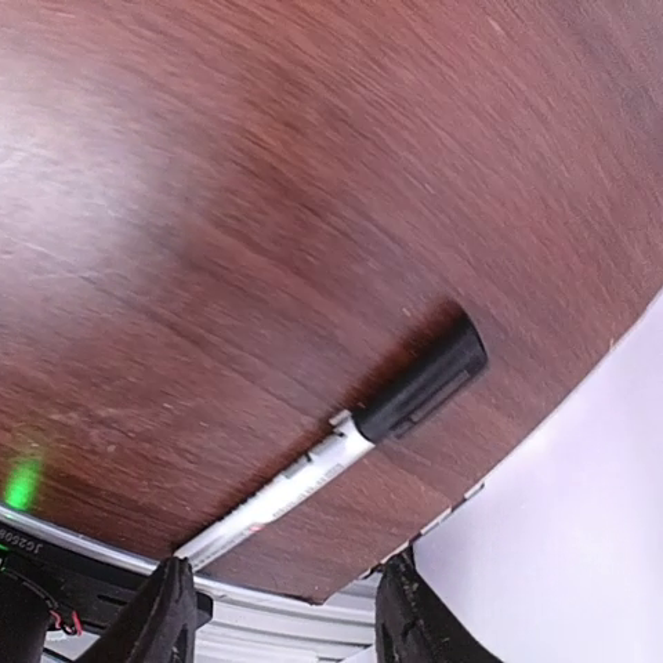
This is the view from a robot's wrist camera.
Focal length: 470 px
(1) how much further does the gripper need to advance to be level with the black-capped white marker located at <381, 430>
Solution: 3.7 centimetres.
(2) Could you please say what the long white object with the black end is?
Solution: A marker with its cap on.
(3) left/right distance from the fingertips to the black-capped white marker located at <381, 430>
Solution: Right: 2.6 centimetres.
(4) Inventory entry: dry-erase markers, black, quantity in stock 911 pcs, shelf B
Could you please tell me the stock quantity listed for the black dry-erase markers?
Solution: 911 pcs
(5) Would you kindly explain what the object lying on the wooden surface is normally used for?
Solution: It is normally used for writing or drawing.
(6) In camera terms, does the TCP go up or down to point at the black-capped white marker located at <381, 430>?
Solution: Up.
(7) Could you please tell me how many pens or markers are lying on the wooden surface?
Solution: There is one.
